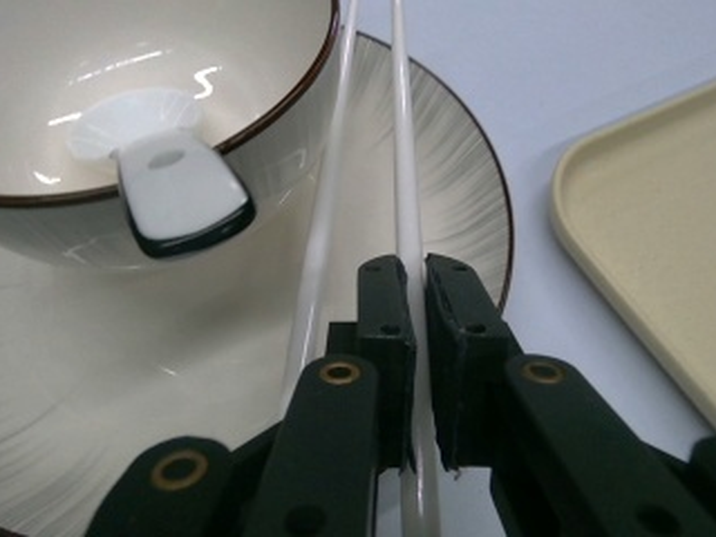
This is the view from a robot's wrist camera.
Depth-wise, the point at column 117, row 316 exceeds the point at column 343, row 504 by 10 cm.
